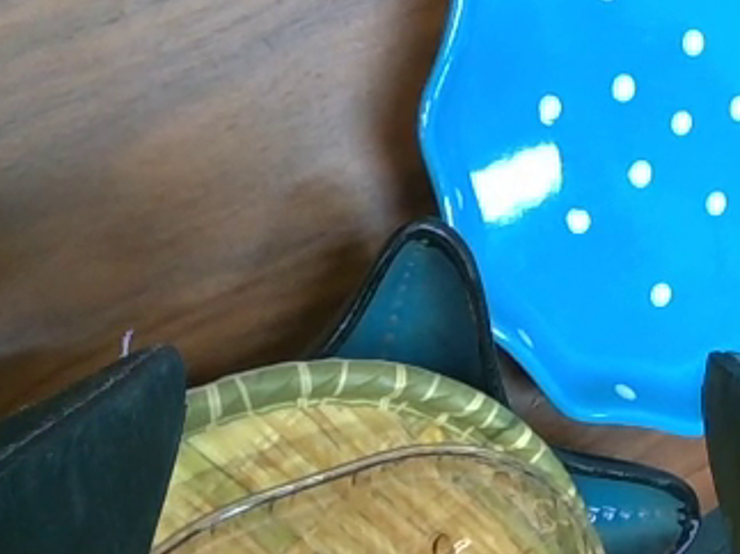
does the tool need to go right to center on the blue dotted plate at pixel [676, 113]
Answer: yes
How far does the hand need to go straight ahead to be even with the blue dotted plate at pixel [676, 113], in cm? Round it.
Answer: about 14 centimeters
